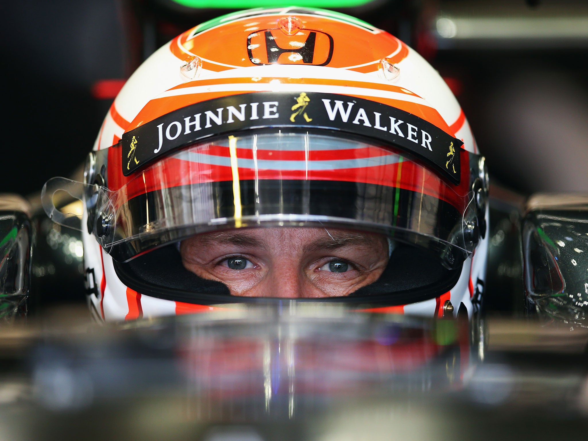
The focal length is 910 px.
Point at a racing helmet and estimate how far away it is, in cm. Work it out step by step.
Position in the image: (282, 162)
Edge pixels: (46, 183), (483, 158)
Span in pixels = √((483 − 46)² + (183 − 158)²) = 438 px
True span ≈ 27.5 cm
Distance from the camera = focal length × true span ÷ span in pixels = 910 × 27.5 ÷ 438 = 57.1 cm
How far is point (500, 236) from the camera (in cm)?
76.5
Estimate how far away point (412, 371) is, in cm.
37.1
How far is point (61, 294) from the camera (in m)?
0.737
